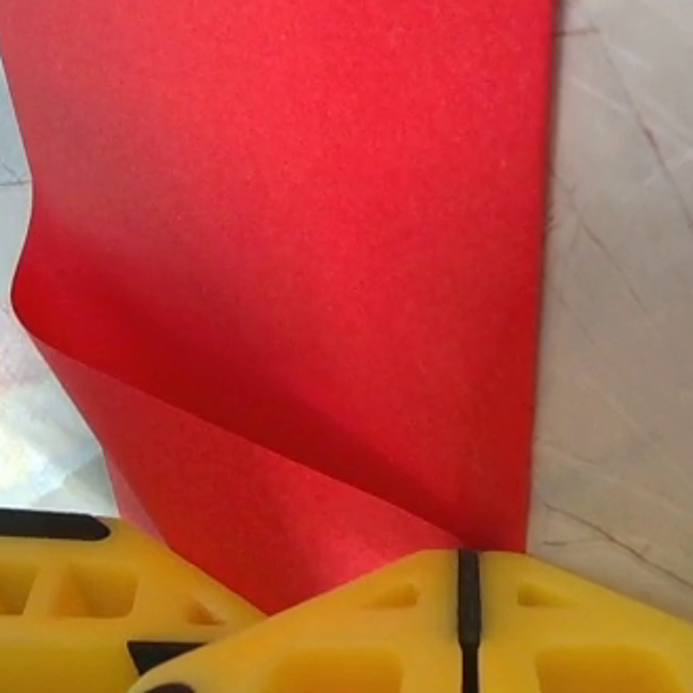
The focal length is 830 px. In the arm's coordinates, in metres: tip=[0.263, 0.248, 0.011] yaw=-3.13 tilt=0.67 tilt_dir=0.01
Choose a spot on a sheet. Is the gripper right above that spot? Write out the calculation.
Sheet: at (298, 132)
Spot straight below the gripper: (485, 579)
Error right in the image ≈ -0.021 m
Error up in the image ≈ 0.049 m
Image right, in the arm's axes = (cos(yaw), sin(yaw)) = (cos(-3.13), sin(-3.13)) = (-1.000, -0.012)
Image up, in the arm's axes = (-sin(yaw), cos(yaw)) = (0.012, -1.000)
Move = error right · image right + error up · image up = -0.021 · (-1.000, -0.012) + 0.049 · (0.012, -1.000) = (0.022, -0.049) m
Target = tip + move = (0.263, 0.248) + (0.022, -0.049) = (0.285, 0.199) m
Distance to move = √(0.022² + (-0.049)²) = 0.054 m
Lined up (within 0.02 m)? 0.054 ≥ 0.02, so no
